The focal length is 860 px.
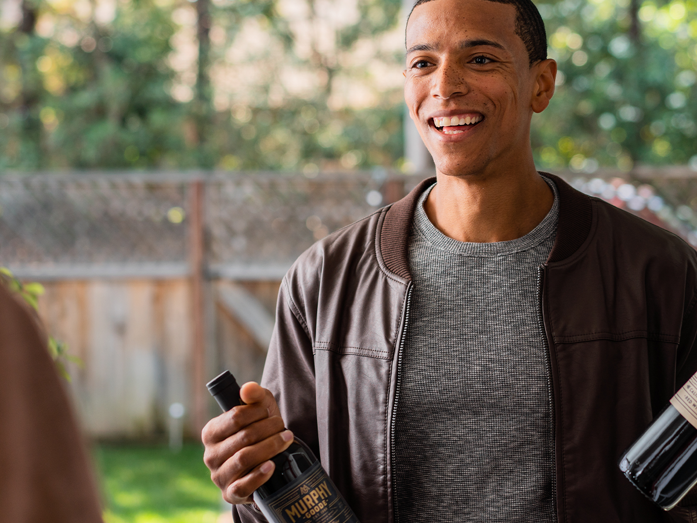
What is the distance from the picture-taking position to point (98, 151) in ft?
28.4

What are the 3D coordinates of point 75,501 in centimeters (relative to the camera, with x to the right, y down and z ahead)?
(-13, 12, 41)

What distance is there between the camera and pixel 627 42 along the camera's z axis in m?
8.22

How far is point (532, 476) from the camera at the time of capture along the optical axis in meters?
1.19

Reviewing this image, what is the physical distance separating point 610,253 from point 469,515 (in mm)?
431

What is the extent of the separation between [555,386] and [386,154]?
816cm

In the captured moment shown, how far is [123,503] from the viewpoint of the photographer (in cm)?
430

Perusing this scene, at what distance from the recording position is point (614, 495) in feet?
3.86

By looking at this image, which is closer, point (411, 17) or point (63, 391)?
point (63, 391)

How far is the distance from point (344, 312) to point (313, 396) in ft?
0.46

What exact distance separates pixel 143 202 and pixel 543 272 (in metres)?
4.69

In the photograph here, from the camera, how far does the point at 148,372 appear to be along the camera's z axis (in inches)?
207

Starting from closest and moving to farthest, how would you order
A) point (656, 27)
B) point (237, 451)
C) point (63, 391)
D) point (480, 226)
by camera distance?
point (63, 391), point (237, 451), point (480, 226), point (656, 27)

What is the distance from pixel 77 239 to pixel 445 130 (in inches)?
179

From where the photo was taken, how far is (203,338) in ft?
17.1

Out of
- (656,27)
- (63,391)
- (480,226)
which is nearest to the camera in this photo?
(63,391)

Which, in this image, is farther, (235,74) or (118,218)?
(235,74)

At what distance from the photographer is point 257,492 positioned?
1.09m

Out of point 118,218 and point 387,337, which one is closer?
point 387,337

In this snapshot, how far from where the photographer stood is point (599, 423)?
118cm

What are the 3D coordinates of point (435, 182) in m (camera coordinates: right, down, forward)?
(0.15, -0.14, 1.47)

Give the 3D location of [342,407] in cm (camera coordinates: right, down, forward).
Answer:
(-1, 22, 129)

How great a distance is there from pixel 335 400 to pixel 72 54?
8.30m
